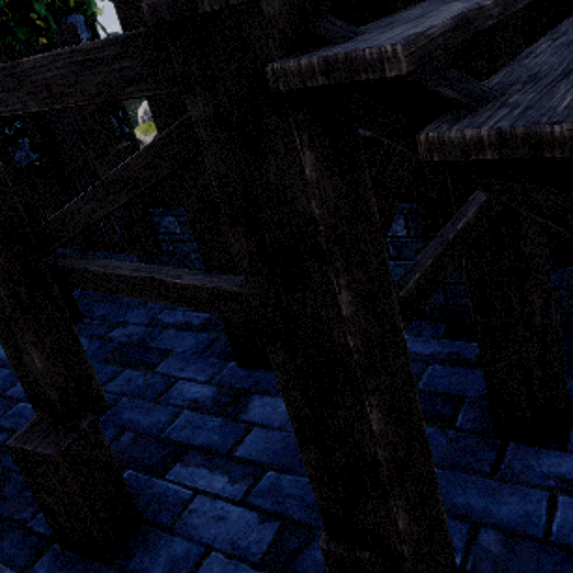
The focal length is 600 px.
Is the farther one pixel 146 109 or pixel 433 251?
pixel 146 109

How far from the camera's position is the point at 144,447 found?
4.28 metres

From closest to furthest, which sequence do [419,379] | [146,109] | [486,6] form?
1. [486,6]
2. [419,379]
3. [146,109]

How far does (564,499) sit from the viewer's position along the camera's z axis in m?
2.99

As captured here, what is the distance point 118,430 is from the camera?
4.52 metres

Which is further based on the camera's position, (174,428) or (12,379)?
(12,379)

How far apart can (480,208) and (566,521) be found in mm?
1575

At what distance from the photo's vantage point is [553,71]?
1275 millimetres

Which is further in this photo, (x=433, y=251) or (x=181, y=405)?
(x=181, y=405)

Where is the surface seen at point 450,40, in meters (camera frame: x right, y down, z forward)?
(0.35, -0.53, 1.20)

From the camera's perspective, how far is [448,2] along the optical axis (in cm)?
152

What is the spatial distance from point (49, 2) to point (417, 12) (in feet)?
26.9

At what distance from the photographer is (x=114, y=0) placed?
163cm

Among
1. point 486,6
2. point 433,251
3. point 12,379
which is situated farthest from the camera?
point 12,379

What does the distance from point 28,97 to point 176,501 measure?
2481 millimetres

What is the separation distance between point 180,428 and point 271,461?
0.82m

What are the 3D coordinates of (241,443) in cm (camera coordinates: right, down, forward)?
(-27, 96, 403)

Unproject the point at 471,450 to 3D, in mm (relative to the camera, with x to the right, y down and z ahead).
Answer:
(1035, 880, 3414)

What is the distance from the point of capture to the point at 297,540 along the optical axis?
10.8 ft

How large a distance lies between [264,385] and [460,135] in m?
3.57

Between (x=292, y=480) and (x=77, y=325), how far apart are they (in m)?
3.45

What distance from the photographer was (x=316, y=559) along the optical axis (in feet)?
10.4

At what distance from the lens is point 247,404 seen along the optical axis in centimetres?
436
